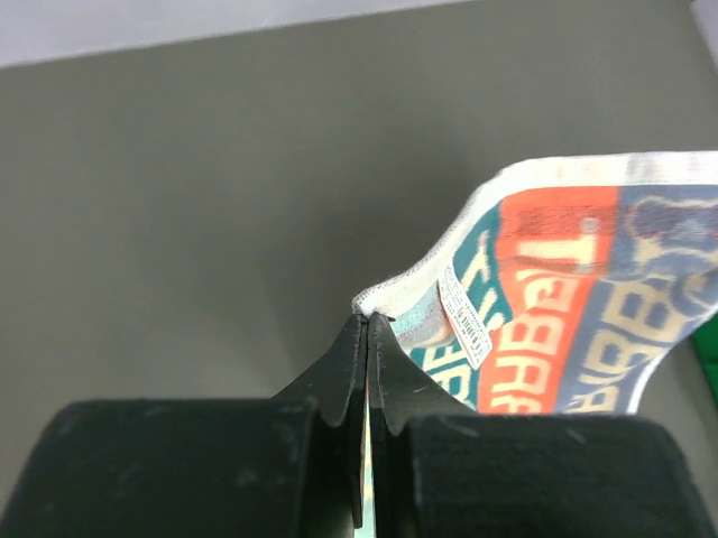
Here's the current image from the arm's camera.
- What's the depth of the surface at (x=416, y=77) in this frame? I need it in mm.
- I'd estimate 374 millimetres.
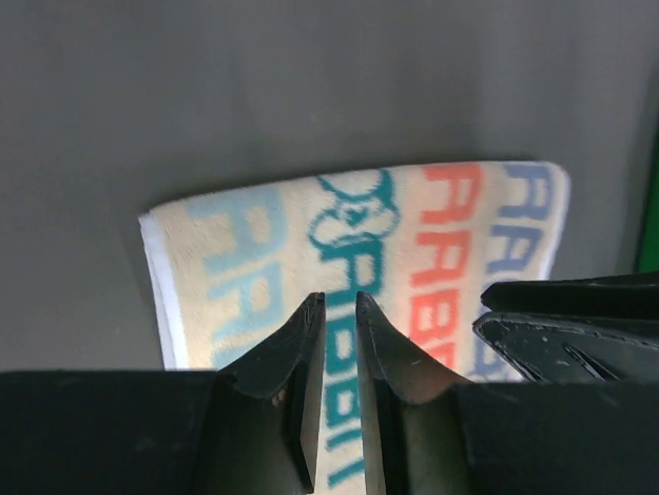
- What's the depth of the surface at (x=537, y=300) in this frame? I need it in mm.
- I'd estimate 192 millimetres.
